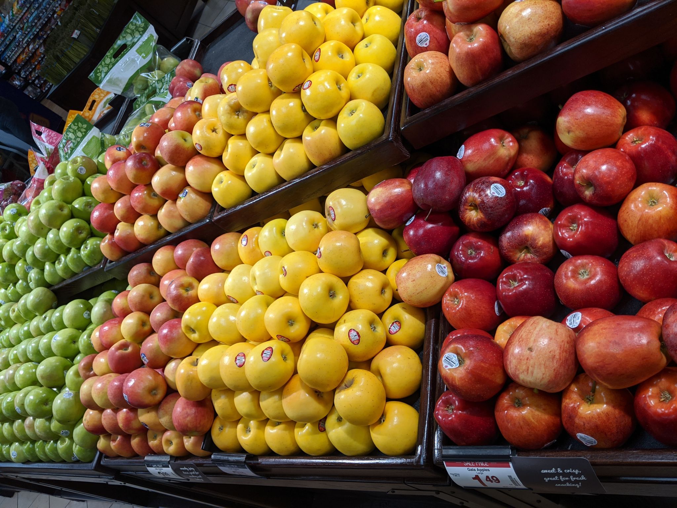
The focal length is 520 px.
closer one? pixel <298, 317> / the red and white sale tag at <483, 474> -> the red and white sale tag at <483, 474>
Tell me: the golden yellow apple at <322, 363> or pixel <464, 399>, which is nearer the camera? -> pixel <464, 399>
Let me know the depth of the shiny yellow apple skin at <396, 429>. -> roughly 723mm
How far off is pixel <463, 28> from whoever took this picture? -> roughly 742mm
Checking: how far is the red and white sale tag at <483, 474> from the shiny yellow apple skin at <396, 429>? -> roughly 133mm
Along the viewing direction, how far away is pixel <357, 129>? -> roughly 843mm
